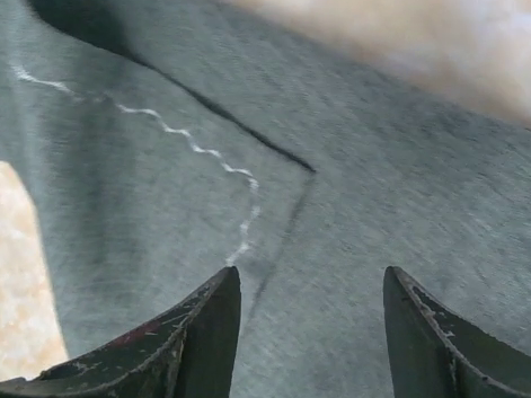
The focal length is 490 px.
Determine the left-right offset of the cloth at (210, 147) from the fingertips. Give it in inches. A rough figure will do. 2 in left
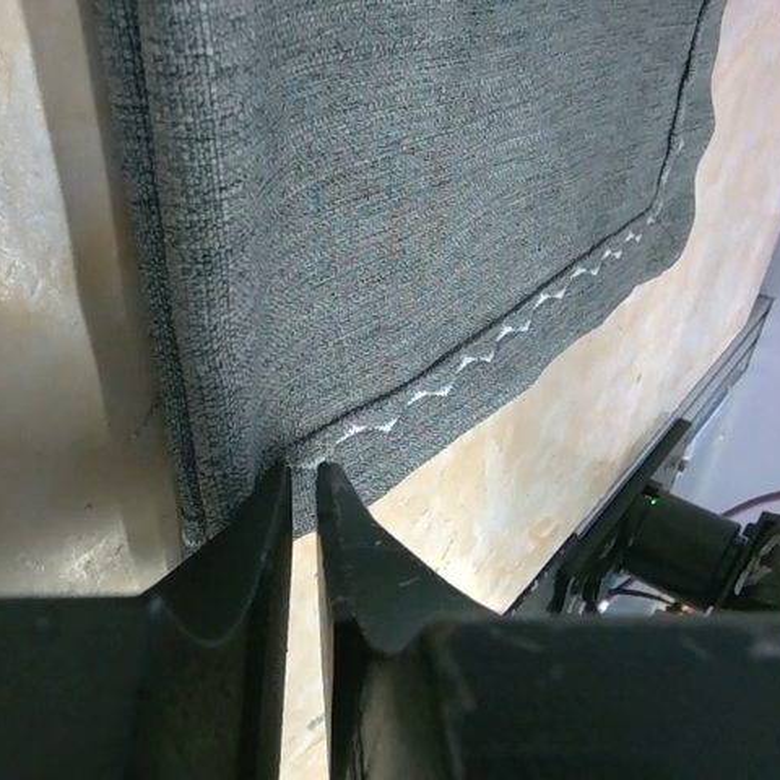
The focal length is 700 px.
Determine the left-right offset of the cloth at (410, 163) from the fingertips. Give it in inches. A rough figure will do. 1 in right
